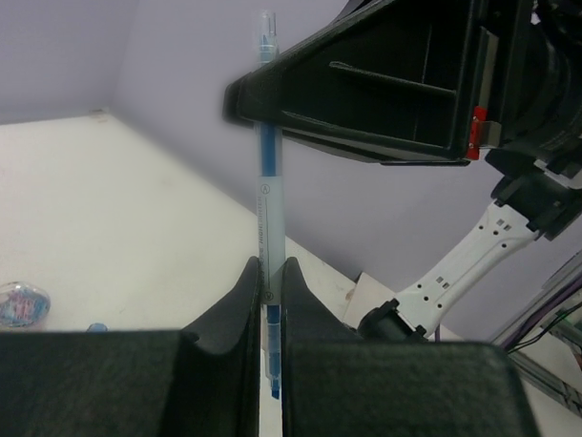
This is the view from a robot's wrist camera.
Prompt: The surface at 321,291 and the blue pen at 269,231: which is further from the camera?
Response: My answer is the surface at 321,291.

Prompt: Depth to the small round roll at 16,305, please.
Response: Roughly 14.5 inches from the viewpoint.

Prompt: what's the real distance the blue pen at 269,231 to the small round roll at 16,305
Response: 14.5 inches

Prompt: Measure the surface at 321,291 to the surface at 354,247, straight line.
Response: 5.8 inches or so.

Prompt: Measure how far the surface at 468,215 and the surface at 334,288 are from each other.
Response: Just about 11.6 inches.

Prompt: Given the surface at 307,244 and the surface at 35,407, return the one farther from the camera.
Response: I'd go with the surface at 307,244.

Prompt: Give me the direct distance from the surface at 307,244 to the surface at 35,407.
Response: Roughly 32.3 inches.

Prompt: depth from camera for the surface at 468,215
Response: Depth: 28.0 inches.

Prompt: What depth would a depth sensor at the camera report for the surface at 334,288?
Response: 29.1 inches.

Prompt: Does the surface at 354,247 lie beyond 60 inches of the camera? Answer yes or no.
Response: No

